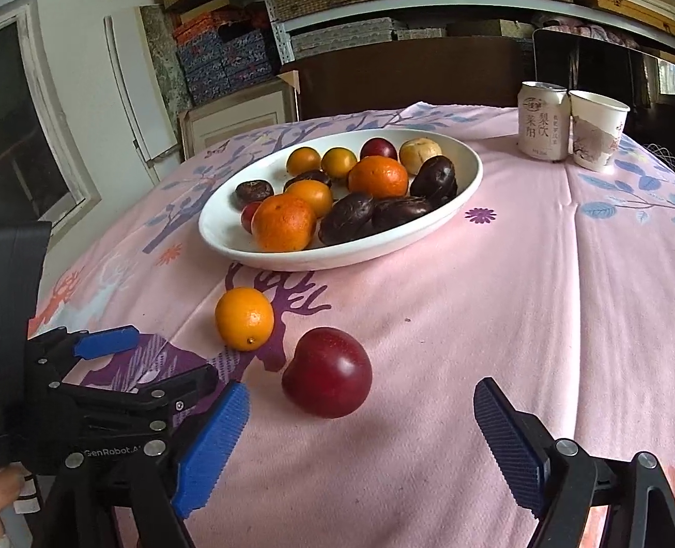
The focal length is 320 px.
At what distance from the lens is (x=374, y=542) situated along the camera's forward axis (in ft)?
0.299

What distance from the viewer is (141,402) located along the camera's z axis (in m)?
0.115

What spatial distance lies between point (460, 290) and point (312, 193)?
0.134 metres

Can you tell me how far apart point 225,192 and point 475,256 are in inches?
9.87

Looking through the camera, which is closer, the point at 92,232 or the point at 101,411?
the point at 101,411

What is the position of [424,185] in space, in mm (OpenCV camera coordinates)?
(64, -67, 226)

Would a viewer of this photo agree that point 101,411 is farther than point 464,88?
No

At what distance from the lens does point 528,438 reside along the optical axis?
0.218 feet

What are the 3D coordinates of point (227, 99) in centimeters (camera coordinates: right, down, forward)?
(-48.6, -76.1, 117.8)

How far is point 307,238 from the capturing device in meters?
0.218

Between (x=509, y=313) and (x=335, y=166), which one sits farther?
(x=335, y=166)

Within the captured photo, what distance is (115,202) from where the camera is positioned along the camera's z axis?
1132mm

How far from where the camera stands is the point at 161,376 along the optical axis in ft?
0.610

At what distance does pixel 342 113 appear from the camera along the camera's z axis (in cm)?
110.6

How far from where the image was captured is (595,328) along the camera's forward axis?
0.131 meters

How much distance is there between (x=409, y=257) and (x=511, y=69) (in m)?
1.019

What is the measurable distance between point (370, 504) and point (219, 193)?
0.992 feet
